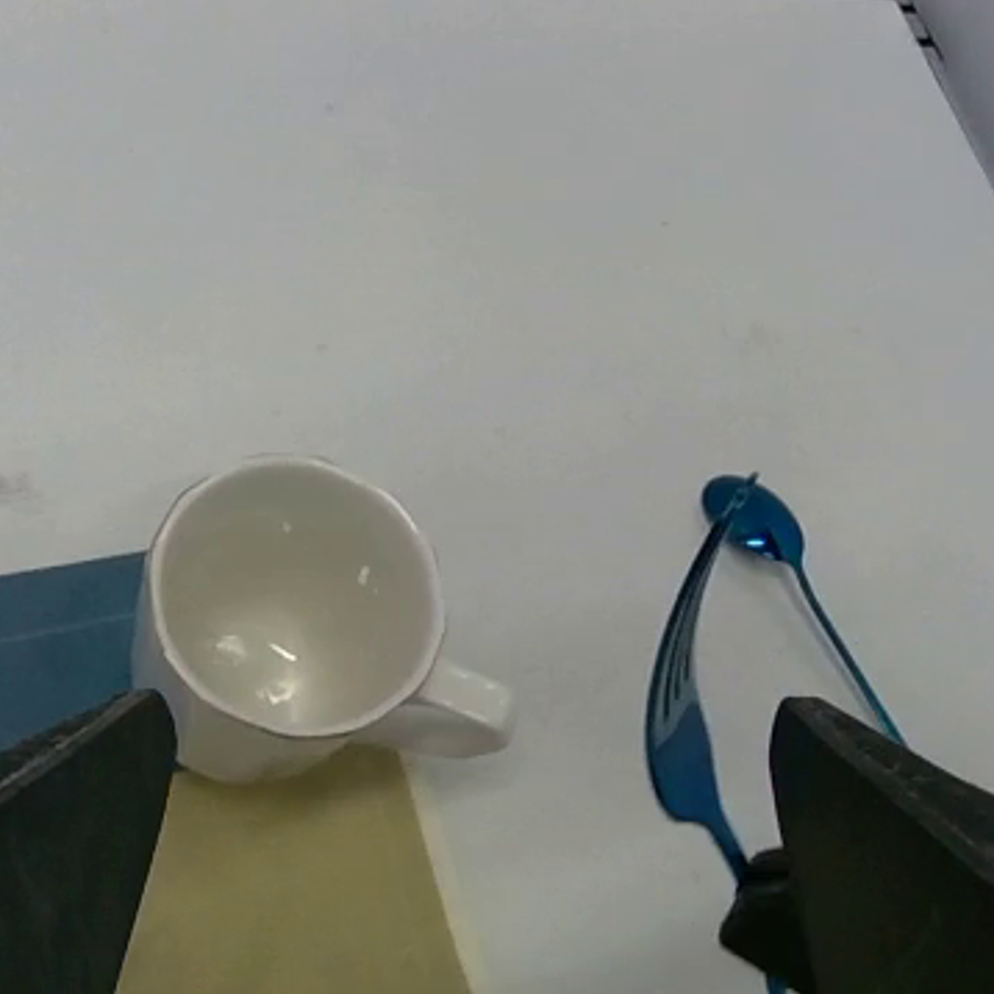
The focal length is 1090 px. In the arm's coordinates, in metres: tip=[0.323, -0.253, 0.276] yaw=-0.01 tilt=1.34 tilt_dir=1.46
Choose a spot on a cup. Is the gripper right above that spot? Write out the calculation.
Cup: pixel (290, 592)
Going straight down, the gripper lands at: (191, 935)
Gap right in the image ≈ 0.011 m
Gap up in the image ≈ 0.104 m
Image right, in the arm's axes = (cos(yaw), sin(yaw)) = (cos(-0.01), sin(-0.01)) = (1.000, -0.010)
Image up, in the arm's axes = (-sin(yaw), cos(yaw)) = (0.010, 1.000)
Move = gap right × image right + gap up × image up = 0.011 × (1.000, -0.010) + 0.104 × (0.010, 1.000) = (0.012, 0.104) m
Target = tip + move = (0.323, -0.253) + (0.012, 0.104) = (0.335, -0.149) m
Distance to move = √(0.012² + 0.104²) = 0.105 m
Lined up (within 0.02 m)? 0.105 ≥ 0.02, so no
